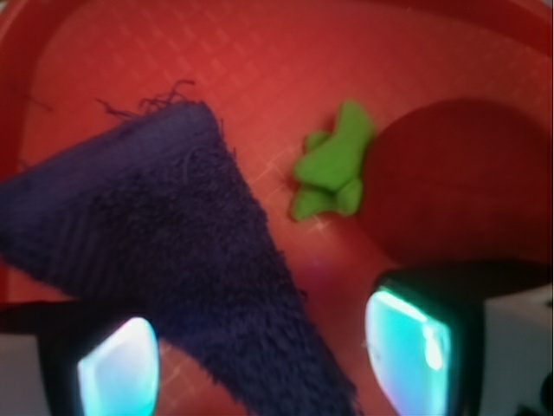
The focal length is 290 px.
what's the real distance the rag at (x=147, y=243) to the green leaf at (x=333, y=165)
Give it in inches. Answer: 2.3
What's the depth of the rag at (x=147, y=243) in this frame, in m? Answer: 0.080
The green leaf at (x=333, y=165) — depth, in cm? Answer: 8.1
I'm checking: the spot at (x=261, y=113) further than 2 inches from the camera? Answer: Yes
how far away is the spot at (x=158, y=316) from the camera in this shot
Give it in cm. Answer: 8.0
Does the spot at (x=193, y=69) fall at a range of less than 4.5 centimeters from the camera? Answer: No
